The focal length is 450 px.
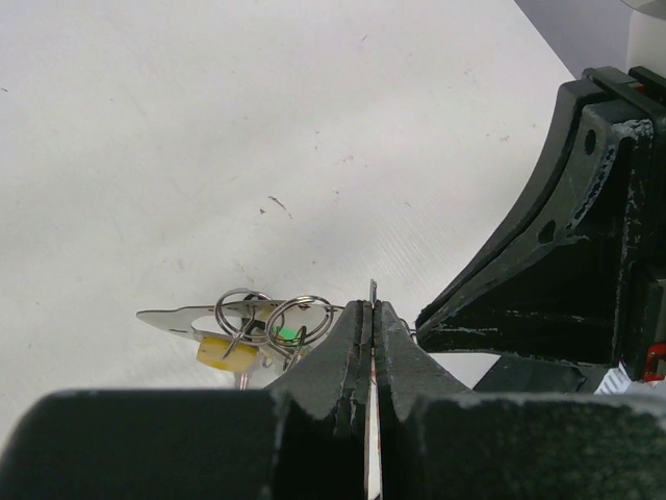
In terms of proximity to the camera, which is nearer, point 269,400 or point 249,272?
point 269,400

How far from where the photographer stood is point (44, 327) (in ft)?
1.03

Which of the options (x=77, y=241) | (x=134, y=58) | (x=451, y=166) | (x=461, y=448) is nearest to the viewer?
(x=461, y=448)

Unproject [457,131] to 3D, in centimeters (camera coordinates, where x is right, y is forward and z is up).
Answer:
(14.2, 50.5, 13.5)

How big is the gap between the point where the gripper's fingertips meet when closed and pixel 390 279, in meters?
0.26

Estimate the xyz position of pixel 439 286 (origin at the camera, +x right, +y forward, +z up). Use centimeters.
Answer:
(10.1, 42.1, -3.5)

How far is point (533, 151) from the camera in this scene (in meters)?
0.54

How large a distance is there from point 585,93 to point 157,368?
1.001 feet

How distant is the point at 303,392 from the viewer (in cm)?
7.6

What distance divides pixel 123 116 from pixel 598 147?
366mm

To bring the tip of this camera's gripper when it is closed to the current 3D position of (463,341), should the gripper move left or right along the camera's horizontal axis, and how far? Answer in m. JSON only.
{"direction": "right", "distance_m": 0.042}

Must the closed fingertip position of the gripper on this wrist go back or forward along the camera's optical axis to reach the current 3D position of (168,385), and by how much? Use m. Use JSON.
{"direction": "forward", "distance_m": 0.174}

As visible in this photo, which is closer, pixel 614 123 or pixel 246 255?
pixel 614 123

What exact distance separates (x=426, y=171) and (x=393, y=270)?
0.12 meters

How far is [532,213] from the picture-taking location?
0.16 m

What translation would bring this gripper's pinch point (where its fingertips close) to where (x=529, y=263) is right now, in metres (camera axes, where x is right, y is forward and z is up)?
(0.057, 0.006, 0.015)

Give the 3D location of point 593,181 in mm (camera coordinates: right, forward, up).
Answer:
(78, 127, 20)

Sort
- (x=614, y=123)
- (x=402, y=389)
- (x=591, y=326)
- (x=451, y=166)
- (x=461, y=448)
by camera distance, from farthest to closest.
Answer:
1. (x=451, y=166)
2. (x=591, y=326)
3. (x=614, y=123)
4. (x=402, y=389)
5. (x=461, y=448)

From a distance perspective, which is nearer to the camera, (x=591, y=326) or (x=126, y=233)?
(x=591, y=326)

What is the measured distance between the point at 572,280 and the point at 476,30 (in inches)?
21.25

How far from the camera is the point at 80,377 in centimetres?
30.9

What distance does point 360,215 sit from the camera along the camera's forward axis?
424 mm

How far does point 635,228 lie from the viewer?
0.426ft

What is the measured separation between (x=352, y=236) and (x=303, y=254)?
5.0 centimetres

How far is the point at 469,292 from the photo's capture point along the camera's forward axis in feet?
0.58

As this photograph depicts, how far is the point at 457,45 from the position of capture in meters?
0.56

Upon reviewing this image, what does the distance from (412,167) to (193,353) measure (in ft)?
0.90
